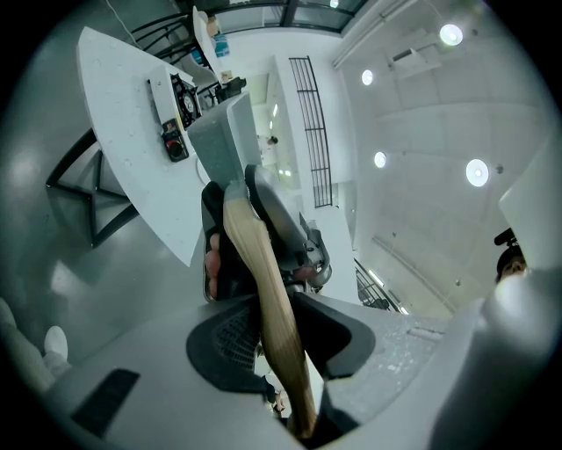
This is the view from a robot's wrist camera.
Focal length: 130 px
> Does the point at column 171, row 214 fall at a range of less than 16 cm from the camera?
1) No
2) Yes
1
> Depth to the handle at column 262, row 299, please.
1) 9 cm
2) 17 cm
3) 31 cm
4) 5 cm
1
> Depth-wise, which is further back, the point at column 245, row 313 or the point at column 352, row 169?
1) the point at column 352, row 169
2) the point at column 245, row 313
1
> Is the point at column 229, row 286 more distant from the camera than 5 cm?
1) Yes
2) No
1
> For the point at column 284, row 305 and the point at column 342, row 314, which is farther from the camera?
1) the point at column 284, row 305
2) the point at column 342, row 314
1
> What is the distance between the camera and the point at column 223, row 236?
1) 3 cm
2) 2 cm
3) 12 cm
4) 6 cm
3
